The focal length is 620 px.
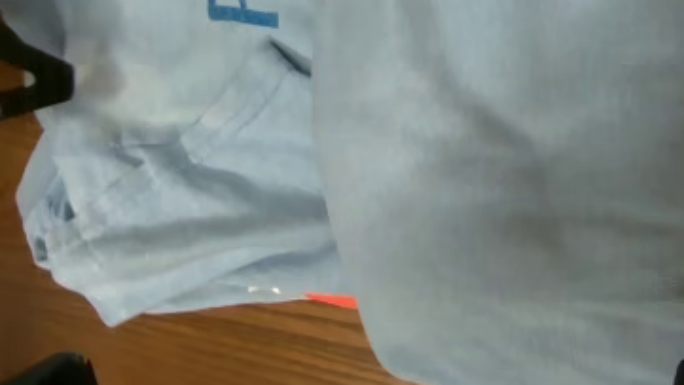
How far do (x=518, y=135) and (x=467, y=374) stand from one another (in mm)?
96

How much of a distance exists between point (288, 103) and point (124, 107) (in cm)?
9.0

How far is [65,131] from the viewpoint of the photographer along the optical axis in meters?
0.310

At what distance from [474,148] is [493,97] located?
19mm

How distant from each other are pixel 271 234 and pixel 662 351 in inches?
6.08

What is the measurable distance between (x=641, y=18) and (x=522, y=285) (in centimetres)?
9.6

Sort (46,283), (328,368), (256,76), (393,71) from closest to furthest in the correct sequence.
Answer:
1. (393,71)
2. (256,76)
3. (328,368)
4. (46,283)

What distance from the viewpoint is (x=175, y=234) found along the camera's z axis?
11.38 inches

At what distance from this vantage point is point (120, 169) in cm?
29.7

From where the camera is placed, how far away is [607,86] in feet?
0.594

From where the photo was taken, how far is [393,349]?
246 mm

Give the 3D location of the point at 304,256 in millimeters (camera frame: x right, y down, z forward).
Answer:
(-16, 27, 266)

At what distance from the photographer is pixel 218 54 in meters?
0.253

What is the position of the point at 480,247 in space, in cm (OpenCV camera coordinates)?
(4.9, 1.9, 21.4)

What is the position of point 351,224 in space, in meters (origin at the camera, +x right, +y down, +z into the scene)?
(0.004, 0.012, 0.234)

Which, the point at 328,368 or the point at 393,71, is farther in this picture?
the point at 328,368

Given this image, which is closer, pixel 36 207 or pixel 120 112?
pixel 120 112

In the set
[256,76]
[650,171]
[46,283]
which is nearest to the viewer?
[650,171]

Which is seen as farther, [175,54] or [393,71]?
[175,54]

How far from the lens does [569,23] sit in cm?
18.0

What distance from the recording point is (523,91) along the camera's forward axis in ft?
0.632

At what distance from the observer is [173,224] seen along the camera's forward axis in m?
0.290

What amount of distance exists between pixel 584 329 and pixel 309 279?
4.50 inches
